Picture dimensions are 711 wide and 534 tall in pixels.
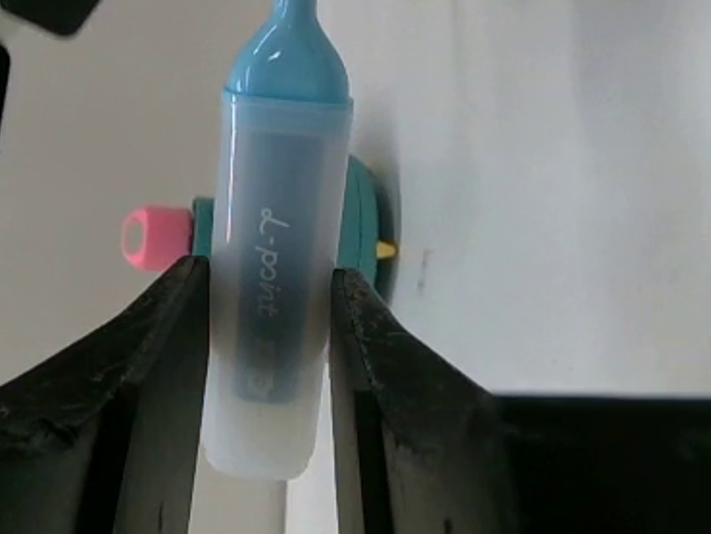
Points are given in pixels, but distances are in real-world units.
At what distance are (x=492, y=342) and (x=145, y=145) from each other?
0.476 metres

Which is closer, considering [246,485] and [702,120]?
[702,120]

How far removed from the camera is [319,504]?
577 mm

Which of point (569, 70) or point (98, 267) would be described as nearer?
point (569, 70)

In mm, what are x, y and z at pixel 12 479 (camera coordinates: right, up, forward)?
(-22, -14, 48)

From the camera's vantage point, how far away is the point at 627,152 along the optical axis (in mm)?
259

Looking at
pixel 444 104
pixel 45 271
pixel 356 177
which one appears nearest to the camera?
pixel 444 104

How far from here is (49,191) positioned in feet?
2.196

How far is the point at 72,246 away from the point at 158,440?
2.036ft

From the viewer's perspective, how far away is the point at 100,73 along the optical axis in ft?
2.308

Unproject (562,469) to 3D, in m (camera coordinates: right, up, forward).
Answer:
(0.009, -0.008, 0.033)

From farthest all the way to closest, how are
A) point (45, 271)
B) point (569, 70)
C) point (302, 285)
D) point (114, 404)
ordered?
point (45, 271) > point (569, 70) > point (302, 285) > point (114, 404)

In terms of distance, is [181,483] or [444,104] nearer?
[181,483]

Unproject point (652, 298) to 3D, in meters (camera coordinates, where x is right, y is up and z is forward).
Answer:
(0.093, -0.009, 0.244)

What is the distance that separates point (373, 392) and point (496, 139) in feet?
0.924

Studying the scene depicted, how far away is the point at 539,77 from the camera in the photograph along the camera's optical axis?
1.040 ft

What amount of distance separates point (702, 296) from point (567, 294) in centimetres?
6.7

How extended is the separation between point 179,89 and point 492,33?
0.444 metres

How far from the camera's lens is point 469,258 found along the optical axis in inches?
14.54

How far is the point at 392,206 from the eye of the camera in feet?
1.576

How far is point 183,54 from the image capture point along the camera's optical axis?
2.414 ft

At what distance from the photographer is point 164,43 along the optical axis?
0.731 m

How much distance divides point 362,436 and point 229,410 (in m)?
0.083
